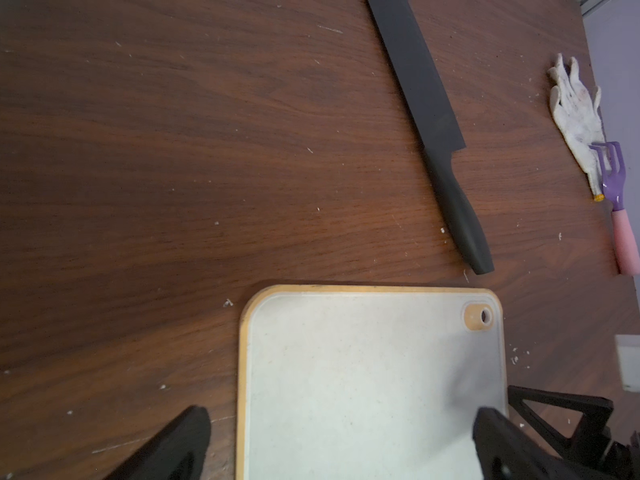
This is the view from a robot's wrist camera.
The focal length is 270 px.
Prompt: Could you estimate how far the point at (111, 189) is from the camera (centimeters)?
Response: 15.7

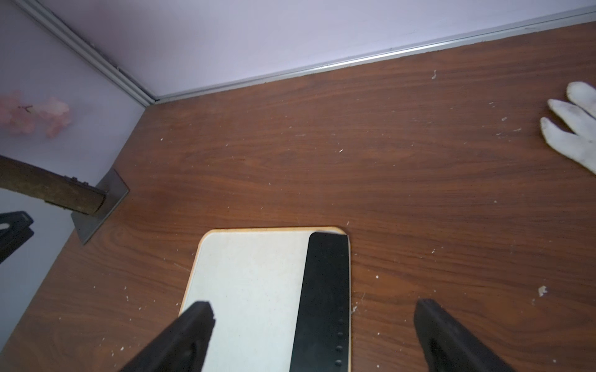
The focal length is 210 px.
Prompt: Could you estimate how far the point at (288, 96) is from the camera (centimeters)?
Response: 47.2

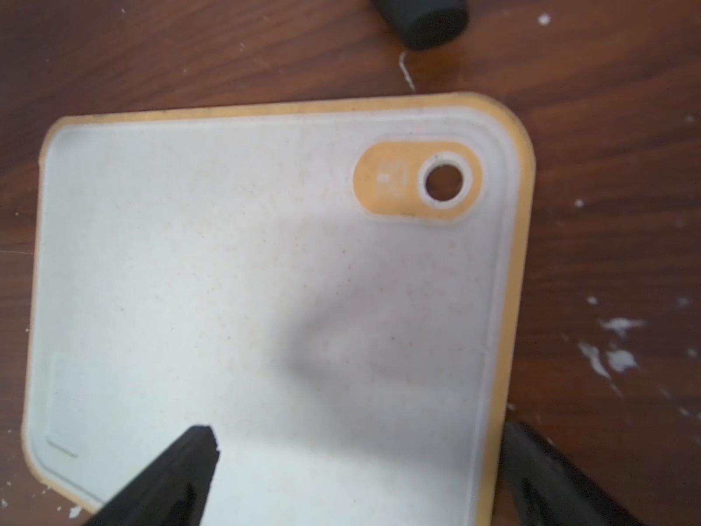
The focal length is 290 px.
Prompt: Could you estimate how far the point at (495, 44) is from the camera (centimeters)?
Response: 9.8

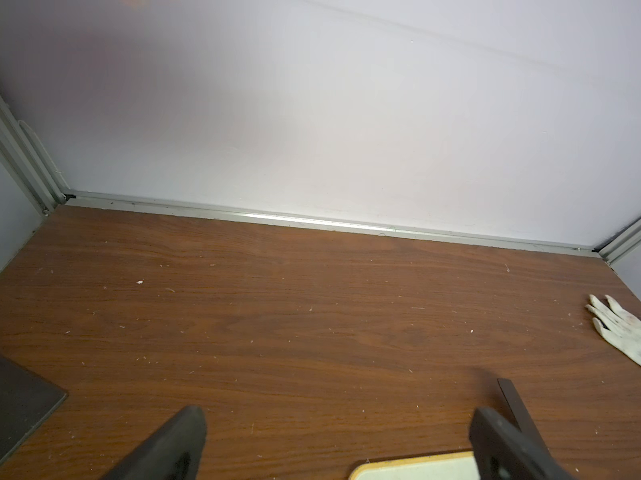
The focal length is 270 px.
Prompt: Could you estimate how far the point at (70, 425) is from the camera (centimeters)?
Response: 26.5

